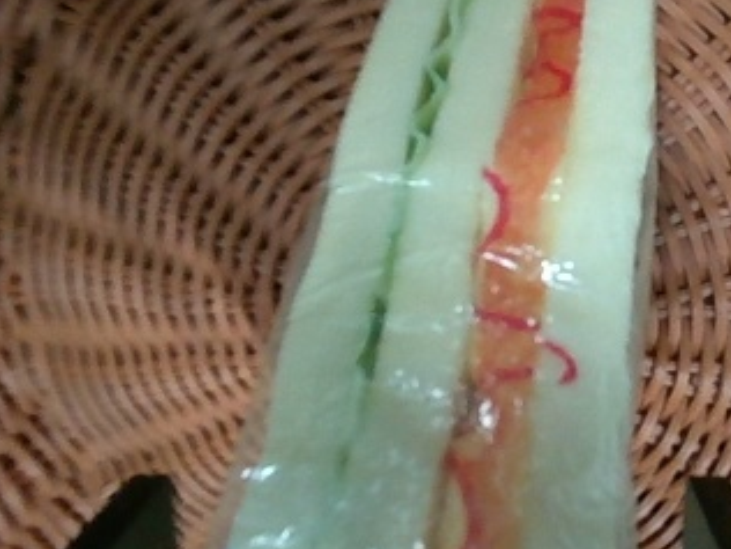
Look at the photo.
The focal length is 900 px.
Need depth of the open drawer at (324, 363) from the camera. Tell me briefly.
I can't tell, because I don't see any open drawer.
